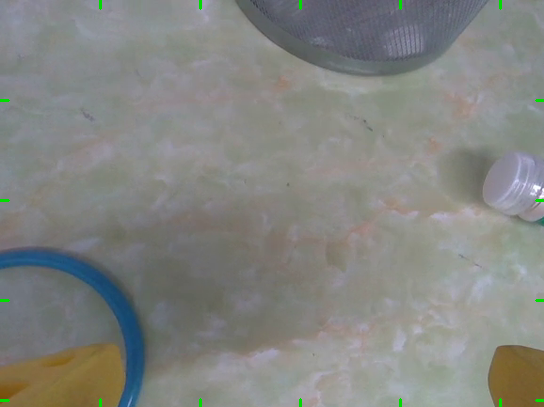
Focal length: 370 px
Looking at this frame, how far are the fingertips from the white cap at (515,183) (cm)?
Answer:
Around 19.9 cm.
